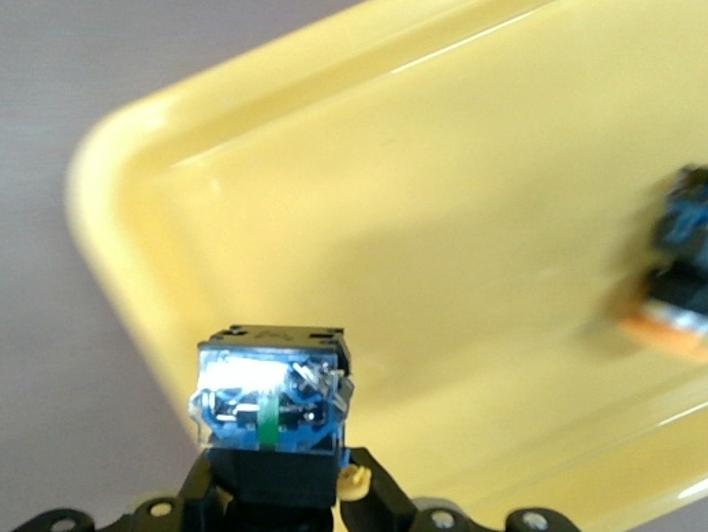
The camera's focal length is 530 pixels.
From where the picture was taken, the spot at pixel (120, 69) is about 196 mm away.
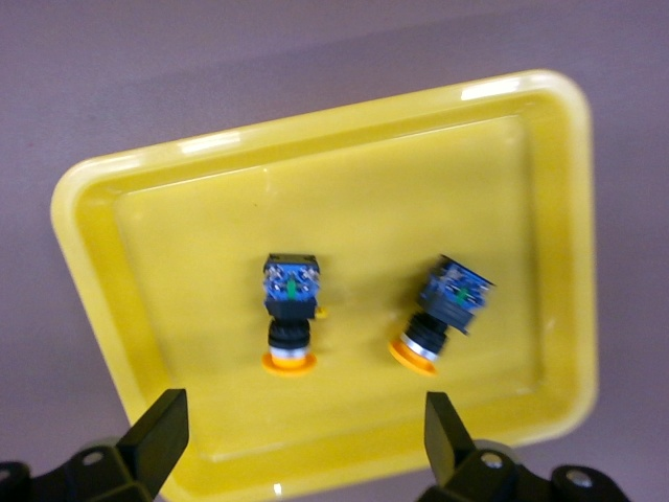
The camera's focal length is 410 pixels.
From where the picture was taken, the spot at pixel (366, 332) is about 305 mm away.
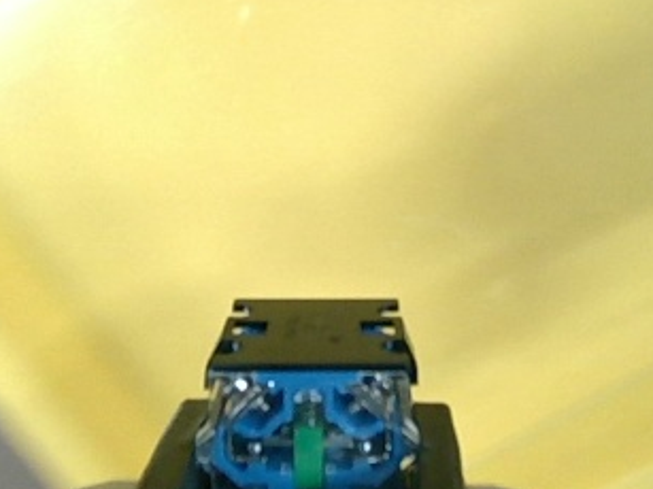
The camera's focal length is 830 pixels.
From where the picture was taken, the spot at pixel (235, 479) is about 142 mm away.
